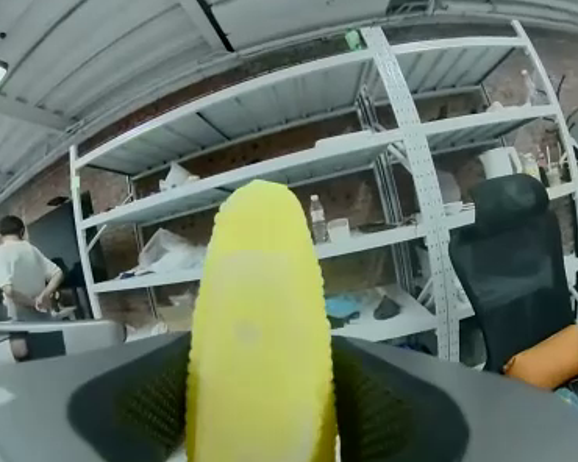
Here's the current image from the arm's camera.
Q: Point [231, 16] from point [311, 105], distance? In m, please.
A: roughly 0.772 meters
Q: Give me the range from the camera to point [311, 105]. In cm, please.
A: roughly 133.4 centimeters
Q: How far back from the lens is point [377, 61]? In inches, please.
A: roughly 34.5 inches
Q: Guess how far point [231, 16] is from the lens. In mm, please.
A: roughly 1112 millimeters
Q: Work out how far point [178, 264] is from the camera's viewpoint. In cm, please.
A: roughly 121.9 centimeters
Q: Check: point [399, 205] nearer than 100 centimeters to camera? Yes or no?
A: no
